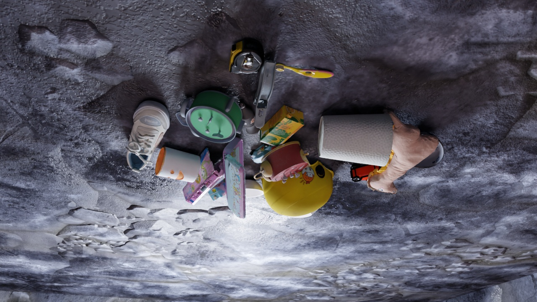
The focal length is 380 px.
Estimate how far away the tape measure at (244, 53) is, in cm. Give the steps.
Edges: (246, 37), (246, 73)
Real span across the line of sight: about 7.3 cm
Apparent span = 73 - 37 = 36 px
Depth = focal length * real span / apparent span = 380 * 7.3 / 36 = 77.1 cm
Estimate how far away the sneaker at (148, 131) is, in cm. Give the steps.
Edges: (160, 103), (130, 168)
Real span across the line of sight: about 18.2 cm
Apparent span = sqrt((160 - 130)^2 + (168 - 103)^2) = 72 px
Depth = focal length * real span / apparent span = 380 * 18.2 / 72 = 96.1 cm
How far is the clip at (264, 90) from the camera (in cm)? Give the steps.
Edges: (269, 60), (257, 128)
Real span across the line of sight: about 15.2 cm
Apparent span = sqrt((269 - 257)^2 + (128 - 60)^2) = 69 px
Depth = focal length * real span / apparent span = 380 * 15.2 / 69 = 83.7 cm
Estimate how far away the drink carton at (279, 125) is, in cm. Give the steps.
Edges: (264, 143), (298, 110)
Real span across the line of sight: about 12.1 cm
Apparent span = sqrt((298 - 264)^2 + (143 - 110)^2) = 47 px
Depth = focal length * real span / apparent span = 380 * 12.1 / 47 = 97.8 cm
